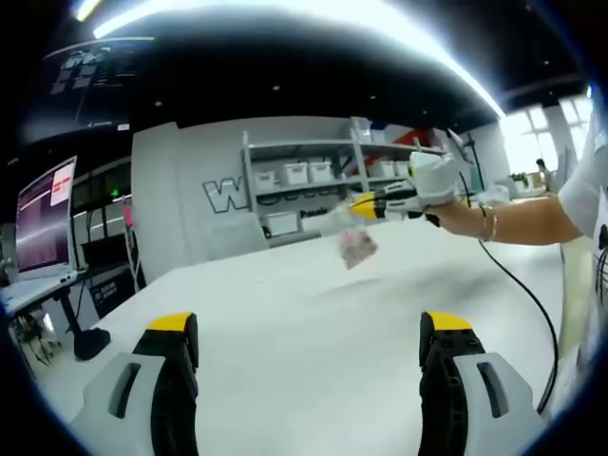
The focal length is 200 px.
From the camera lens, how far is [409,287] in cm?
31.1

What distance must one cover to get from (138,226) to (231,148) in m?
1.889

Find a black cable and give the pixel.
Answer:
(528, 292)

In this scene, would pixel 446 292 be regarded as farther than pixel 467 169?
No

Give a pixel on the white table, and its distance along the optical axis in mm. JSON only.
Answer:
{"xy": [285, 313], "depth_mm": 310}

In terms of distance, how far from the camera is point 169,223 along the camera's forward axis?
7.705 feet

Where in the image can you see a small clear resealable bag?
(356,247)

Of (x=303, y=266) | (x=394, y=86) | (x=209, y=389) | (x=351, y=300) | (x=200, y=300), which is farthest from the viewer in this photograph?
(x=394, y=86)

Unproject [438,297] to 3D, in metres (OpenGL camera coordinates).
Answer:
(0.196, -0.102, -0.245)

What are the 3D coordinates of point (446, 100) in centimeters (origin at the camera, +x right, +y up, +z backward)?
(308.7, 289.7, -295.9)

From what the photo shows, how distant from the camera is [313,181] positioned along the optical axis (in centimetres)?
257.8

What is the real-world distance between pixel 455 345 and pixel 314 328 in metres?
0.218

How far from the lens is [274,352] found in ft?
0.672

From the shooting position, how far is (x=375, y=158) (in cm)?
358.9

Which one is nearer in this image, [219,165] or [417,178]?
[417,178]

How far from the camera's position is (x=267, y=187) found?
8.286 ft

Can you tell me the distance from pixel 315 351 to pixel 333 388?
6.3 centimetres

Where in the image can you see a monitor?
[43,218]

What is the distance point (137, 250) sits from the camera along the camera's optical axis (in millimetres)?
2014

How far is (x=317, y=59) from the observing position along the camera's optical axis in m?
2.026

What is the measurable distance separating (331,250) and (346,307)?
0.511 meters
